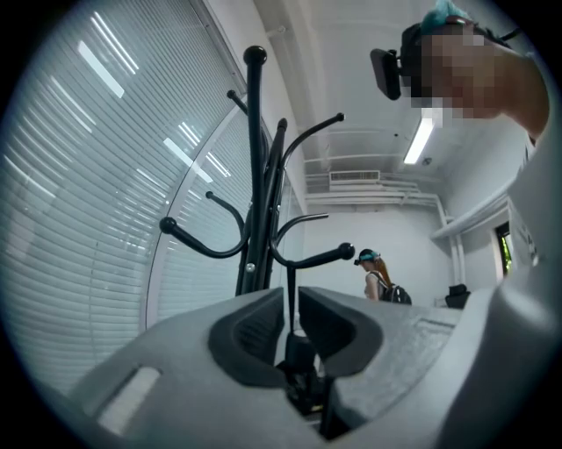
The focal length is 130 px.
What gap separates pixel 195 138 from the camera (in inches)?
18.21

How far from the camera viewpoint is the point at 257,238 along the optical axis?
0.639ft

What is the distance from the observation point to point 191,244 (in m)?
0.158

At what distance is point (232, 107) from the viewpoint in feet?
2.129

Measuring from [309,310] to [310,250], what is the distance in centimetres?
256.8

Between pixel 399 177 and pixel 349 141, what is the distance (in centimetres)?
144.2

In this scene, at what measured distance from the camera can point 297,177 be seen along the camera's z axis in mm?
2207

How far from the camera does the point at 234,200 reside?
72.5 centimetres

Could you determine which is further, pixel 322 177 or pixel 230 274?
pixel 322 177

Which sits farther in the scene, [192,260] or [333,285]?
[333,285]

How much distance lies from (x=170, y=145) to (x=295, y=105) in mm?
2201

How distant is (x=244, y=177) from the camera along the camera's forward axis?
804 millimetres

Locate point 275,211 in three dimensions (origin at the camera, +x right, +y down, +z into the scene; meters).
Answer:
(-0.015, -0.019, 0.232)

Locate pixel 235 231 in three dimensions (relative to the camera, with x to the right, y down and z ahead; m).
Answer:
(-0.273, 0.053, 0.725)

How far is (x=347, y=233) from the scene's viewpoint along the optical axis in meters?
2.586

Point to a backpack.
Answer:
[379, 281]

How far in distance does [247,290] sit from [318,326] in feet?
0.416

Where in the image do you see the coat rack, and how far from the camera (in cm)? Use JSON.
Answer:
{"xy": [255, 174], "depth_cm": 16.6}

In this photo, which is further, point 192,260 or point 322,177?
point 322,177
